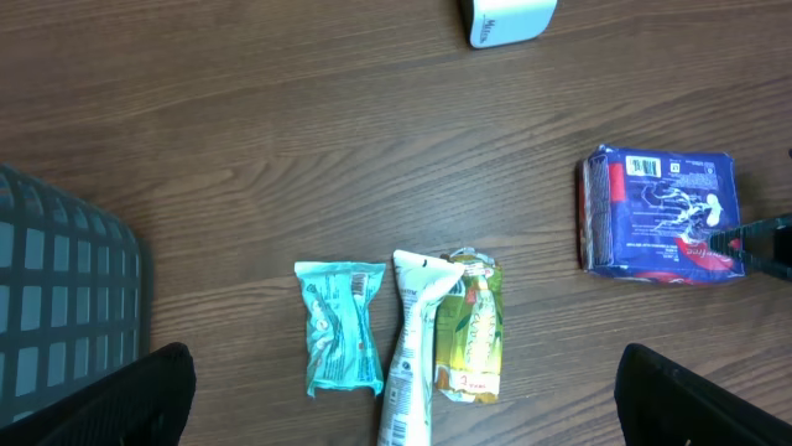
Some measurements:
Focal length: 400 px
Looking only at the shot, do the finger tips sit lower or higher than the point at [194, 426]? higher
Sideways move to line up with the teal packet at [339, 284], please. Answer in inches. left by 2.1 inches
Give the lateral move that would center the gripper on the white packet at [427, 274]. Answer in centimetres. right by 2.7 centimetres
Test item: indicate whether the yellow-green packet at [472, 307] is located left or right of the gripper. right
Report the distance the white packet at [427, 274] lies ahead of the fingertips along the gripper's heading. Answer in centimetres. approx. 23.8 centimetres
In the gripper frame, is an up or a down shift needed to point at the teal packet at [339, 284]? down
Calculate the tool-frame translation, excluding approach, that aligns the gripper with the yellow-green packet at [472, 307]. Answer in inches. right by 2.7 inches, then down by 6.1 inches
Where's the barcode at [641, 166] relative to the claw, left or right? right
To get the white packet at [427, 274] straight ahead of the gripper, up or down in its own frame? down
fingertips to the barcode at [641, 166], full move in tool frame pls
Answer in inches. right by 9.0 inches, then down by 1.7 inches, then forward by 11.5 inches
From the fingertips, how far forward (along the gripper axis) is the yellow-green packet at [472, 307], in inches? approx. 8.8 inches
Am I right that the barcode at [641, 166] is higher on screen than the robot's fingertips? yes
